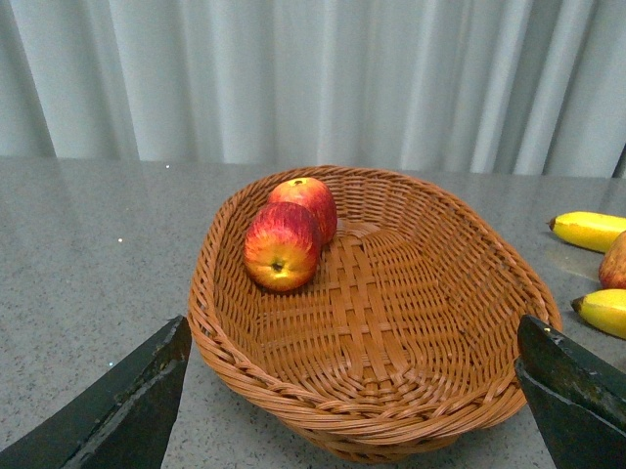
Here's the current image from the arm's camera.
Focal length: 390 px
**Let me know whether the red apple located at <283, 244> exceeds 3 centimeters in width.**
yes

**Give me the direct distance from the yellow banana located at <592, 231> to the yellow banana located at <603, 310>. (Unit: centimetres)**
15.0 centimeters

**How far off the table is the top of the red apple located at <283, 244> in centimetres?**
8.0 centimeters

